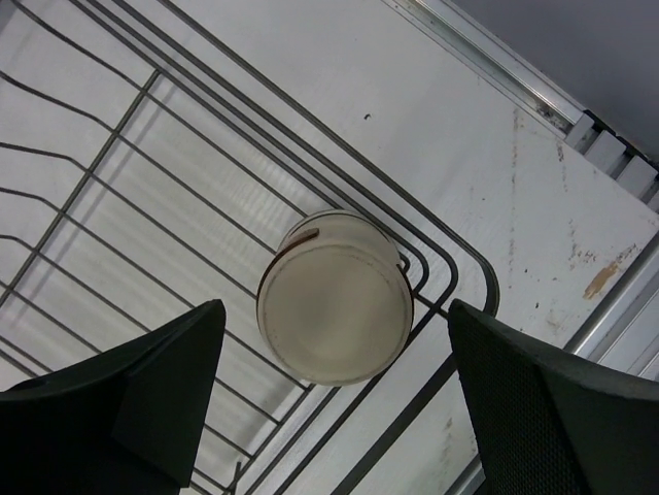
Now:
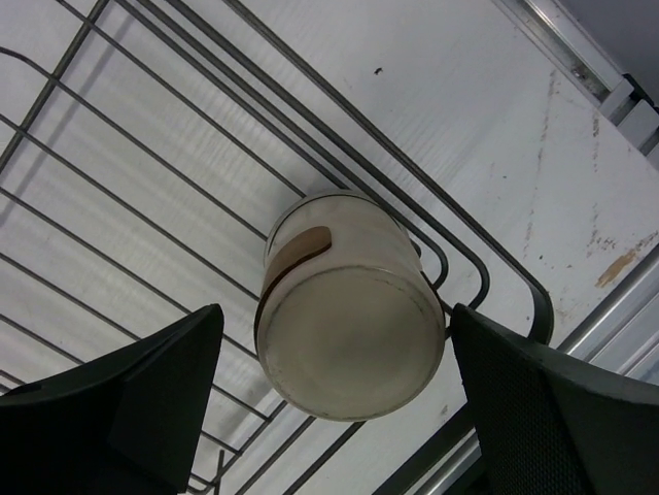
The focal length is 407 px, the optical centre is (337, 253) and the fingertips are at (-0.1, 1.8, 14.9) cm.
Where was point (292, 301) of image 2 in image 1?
[284, 275]
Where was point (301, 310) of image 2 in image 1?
[291, 283]
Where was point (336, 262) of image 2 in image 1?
[317, 244]
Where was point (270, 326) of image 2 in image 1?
[267, 297]
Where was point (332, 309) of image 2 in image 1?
[315, 282]
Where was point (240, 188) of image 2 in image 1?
[256, 215]
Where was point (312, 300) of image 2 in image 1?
[299, 275]
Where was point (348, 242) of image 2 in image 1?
[330, 233]
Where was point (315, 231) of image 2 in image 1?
[308, 230]
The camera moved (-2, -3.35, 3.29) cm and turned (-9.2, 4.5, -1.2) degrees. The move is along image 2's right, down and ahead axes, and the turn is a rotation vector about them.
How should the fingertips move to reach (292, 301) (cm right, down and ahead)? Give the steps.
Same point in image 1: (284, 275)
Lens distortion: small
Without the rotation = (284, 275) rotated by (9.2, -4.5, 1.2) degrees = (251, 208)
Parallax in y = 208 - 301 = -93 px
Pixels from centre = 208 - 253 = -45 px
Depth = (focal length * move down - pixels from centre * move ahead) / parallax = (407 * (-3.35) - (-45) * 3.29) / (-93) = (-1363.45 - (-148.05)) / (-93) = -1215.4 / (-93) = 13.1 cm
Right of the camera = (x - centre x) * depth / focal length = (292 - 337) * 13.1 / 407 = -1.4 cm
Down from the camera = (y - centre y) * depth / focal length = (301 - 253) * 13.1 / 407 = 1.5 cm
Offset = (right, down, depth) - fingertips = (-1.4, 1.5, 13.1) - (-0.1, 1.8, 14.9) = (-1.3, -0.3, -1.8) cm
Between the fingers? maybe
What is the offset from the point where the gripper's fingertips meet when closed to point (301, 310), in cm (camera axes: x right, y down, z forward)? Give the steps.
Same point in image 1: (291, 283)
Lens distortion: small
Without the rotation = (291, 283) rotated by (9.2, -4.5, 1.2) degrees = (258, 216)
Parallax in y = 216 - 310 = -94 px
Pixels from centre = 216 - 253 = -37 px
Depth = (focal length * move down - pixels from centre * move ahead) / parallax = (407 * (-3.35) - (-37) * 3.29) / (-94) = (-1363.45 - (-121.73)) / (-94) = -1241.72 / (-94) = 13.2 cm
Right of the camera = (x - centre x) * depth / focal length = (301 - 337) * 13.2 / 407 = -1.2 cm
Down from the camera = (y - centre y) * depth / focal length = (310 - 253) * 13.2 / 407 = 1.8 cm
Offset = (right, down, depth) - fingertips = (-1.2, 1.8, 13.2) - (-0.1, 1.8, 14.9) = (-1.1, 0.0, -1.7) cm
Between the fingers? maybe
